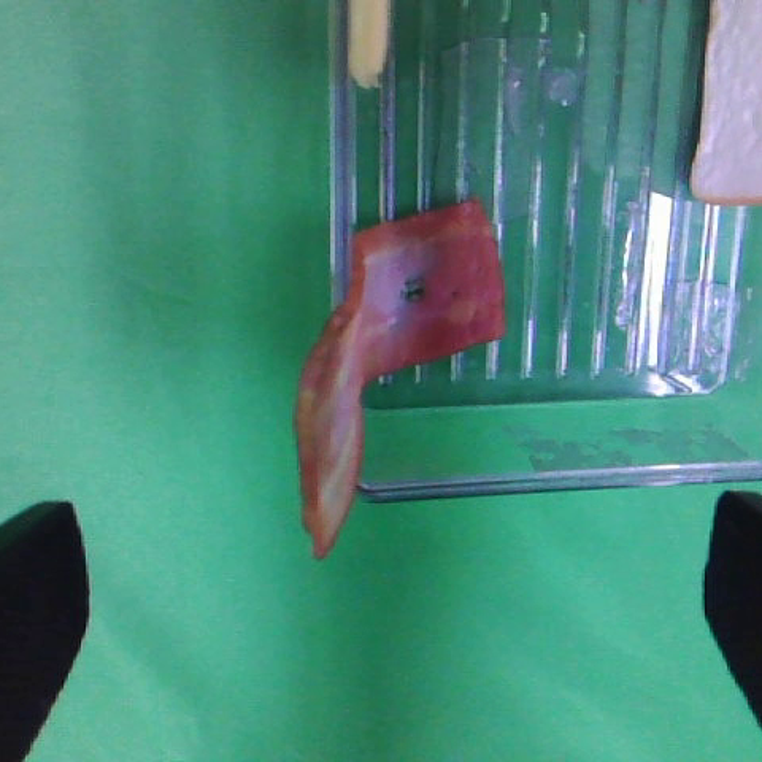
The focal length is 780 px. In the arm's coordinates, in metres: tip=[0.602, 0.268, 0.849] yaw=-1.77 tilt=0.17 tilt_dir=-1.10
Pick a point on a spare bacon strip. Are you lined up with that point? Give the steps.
Spare bacon strip: pixel (392, 319)
Going straight down, the gripper lands at: (364, 446)
Error right in the picture: about 0.015 m
Error up in the picture: about 0.010 m
Picture right, in the arm's axes = (cos(yaw), sin(yaw)) = (cos(-1.77), sin(-1.77)) = (-0.198, -0.980)
Picture up, in the arm's axes = (-sin(yaw), cos(yaw)) = (0.980, -0.198)
Move = error right * picture right + error up * picture up = 0.015 * (-0.198, -0.980) + 0.010 * (0.980, -0.198) = (0.007, -0.017) m
Target = tip + move = (0.602, 0.268) + (0.007, -0.017) = (0.609, 0.251) m
Distance to move = sqrt(0.007^2 + (-0.017)^2) = 0.018 m
Lined up (within 0.02 m)? 0.018 < 0.02, so yes
